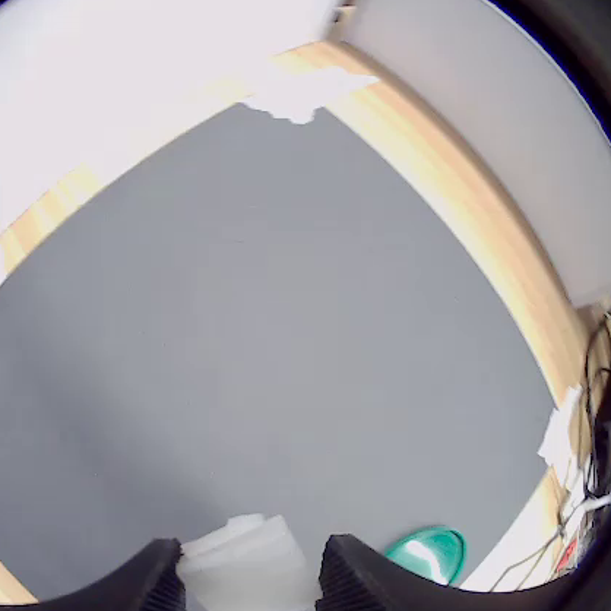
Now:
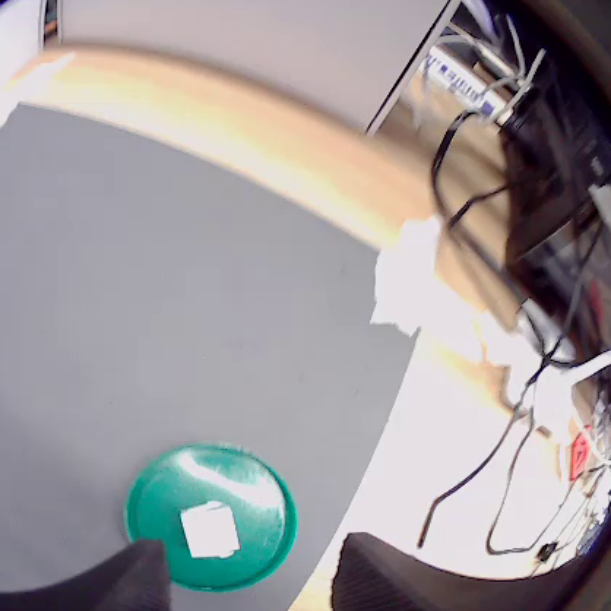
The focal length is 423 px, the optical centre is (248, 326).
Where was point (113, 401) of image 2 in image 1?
[404, 492]
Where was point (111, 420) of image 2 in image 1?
[396, 506]
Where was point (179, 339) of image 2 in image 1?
[459, 453]
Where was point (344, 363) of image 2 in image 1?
[518, 481]
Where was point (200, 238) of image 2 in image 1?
[490, 376]
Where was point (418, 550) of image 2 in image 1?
hidden
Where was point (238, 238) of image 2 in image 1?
[507, 383]
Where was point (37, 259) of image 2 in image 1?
[372, 346]
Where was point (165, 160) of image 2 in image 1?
[481, 289]
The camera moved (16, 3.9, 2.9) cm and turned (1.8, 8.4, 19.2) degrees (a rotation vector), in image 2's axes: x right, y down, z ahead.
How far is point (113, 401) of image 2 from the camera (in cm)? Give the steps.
Match in image 1: (404, 492)
Lens distortion: too large to triangulate
Depth by eye: about 19.6 cm
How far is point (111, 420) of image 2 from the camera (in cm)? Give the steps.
Match in image 1: (396, 506)
Lens distortion: too large to triangulate
Depth by eye: about 19.3 cm
